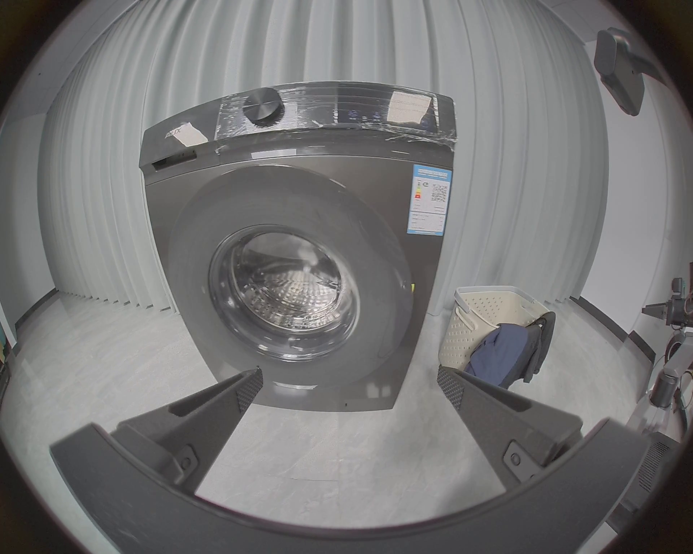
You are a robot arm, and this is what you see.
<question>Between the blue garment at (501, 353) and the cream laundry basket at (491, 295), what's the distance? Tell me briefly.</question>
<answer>That's roughly 33 centimeters.</answer>
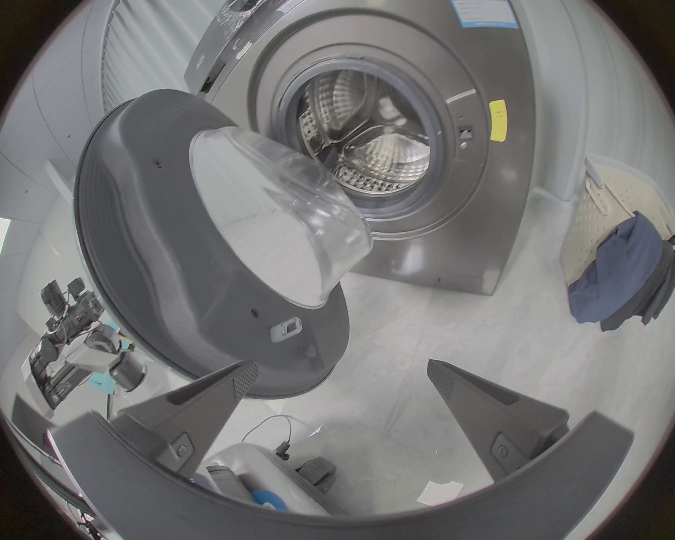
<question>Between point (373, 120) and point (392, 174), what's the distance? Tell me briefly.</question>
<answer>That's roughly 18 centimeters.</answer>
